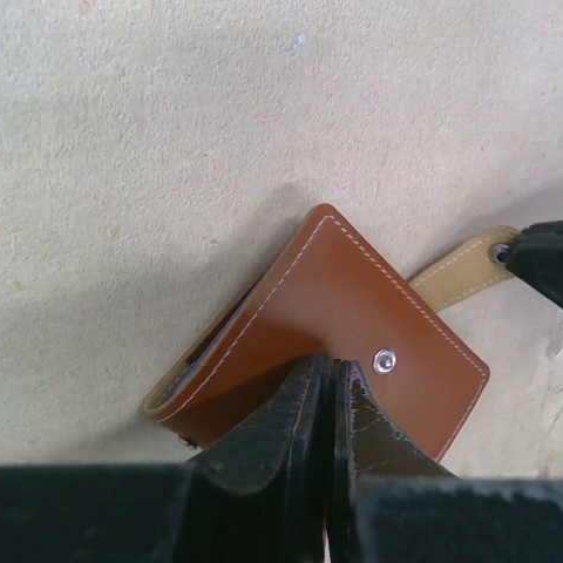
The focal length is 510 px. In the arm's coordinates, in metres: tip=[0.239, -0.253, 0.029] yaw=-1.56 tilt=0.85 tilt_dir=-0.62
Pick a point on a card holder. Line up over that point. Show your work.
Card holder: pixel (331, 304)
Spot straight below the gripper: (296, 348)
Offset right in the picture ≈ 0.003 m
Offset up in the picture ≈ 0.018 m
Picture right, in the arm's axes = (cos(yaw), sin(yaw)) = (cos(-1.56), sin(-1.56)) = (0.011, -1.000)
Picture up, in the arm's axes = (-sin(yaw), cos(yaw)) = (1.000, 0.011)
Move = offset right · picture right + offset up · picture up = 0.003 · (0.011, -1.000) + 0.018 · (1.000, 0.011) = (0.018, -0.003) m
Goal = tip + move = (0.239, -0.253) + (0.018, -0.003) = (0.257, -0.256) m
Length of the move = √(0.018² + (-0.003)²) = 0.018 m
Lined up before moving (within 0.02 m)? 0.018 < 0.02, so yes
